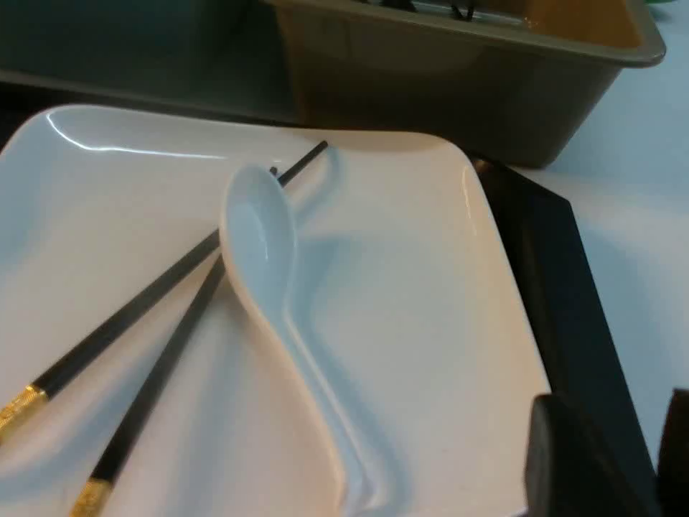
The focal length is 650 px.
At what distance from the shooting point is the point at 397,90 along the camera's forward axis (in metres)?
0.374

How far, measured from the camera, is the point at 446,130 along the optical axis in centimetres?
39.1

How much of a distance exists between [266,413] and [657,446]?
0.522ft

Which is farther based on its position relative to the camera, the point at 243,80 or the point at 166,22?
the point at 243,80

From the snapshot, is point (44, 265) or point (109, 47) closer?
point (44, 265)

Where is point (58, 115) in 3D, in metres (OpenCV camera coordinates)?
(-0.144, -0.072, 0.342)

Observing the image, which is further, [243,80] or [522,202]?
[243,80]

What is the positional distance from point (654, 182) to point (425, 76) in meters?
0.169

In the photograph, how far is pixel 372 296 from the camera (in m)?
0.292

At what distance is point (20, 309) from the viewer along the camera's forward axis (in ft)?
0.890

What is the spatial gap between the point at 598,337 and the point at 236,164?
20.2cm

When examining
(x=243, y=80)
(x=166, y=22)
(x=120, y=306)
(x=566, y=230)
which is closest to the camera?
(x=120, y=306)

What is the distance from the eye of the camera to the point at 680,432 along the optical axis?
4.04 inches

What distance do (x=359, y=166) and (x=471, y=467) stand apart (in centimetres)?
18.2

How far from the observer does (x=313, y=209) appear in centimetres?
33.4

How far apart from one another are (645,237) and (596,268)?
49 mm

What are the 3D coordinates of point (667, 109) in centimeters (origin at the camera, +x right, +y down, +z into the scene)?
(24.5, -11.3, 48.3)

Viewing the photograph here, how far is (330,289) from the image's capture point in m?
0.293

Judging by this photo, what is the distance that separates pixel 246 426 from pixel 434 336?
3.43 inches

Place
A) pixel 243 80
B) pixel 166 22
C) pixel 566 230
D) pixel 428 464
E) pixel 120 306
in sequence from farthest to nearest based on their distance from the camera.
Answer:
1. pixel 243 80
2. pixel 166 22
3. pixel 566 230
4. pixel 120 306
5. pixel 428 464

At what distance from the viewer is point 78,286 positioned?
28.3cm

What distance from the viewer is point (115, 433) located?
0.233 m

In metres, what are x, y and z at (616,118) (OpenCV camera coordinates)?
(0.198, -0.102, 0.466)
